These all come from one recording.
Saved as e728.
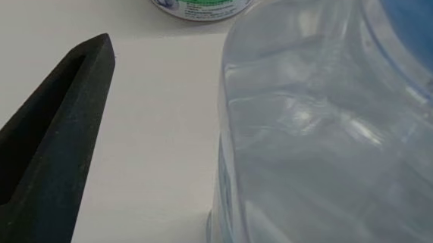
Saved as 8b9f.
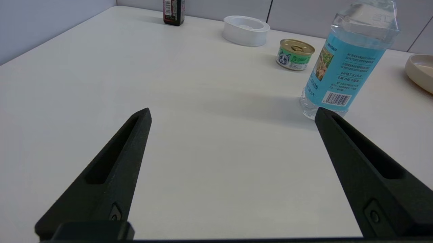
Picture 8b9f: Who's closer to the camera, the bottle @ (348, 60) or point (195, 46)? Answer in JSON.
{"answer": "bottle @ (348, 60)"}
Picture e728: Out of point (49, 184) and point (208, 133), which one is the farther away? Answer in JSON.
{"answer": "point (208, 133)"}
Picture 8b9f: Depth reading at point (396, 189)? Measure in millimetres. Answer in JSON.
{"answer_mm": 71}
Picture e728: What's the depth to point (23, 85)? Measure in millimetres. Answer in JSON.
{"answer_mm": 224}
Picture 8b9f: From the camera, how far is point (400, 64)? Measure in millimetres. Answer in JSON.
{"answer_mm": 523}
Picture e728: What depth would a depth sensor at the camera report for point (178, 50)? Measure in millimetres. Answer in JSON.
{"answer_mm": 237}
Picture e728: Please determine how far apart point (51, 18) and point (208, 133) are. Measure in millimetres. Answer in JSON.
{"answer_mm": 97}
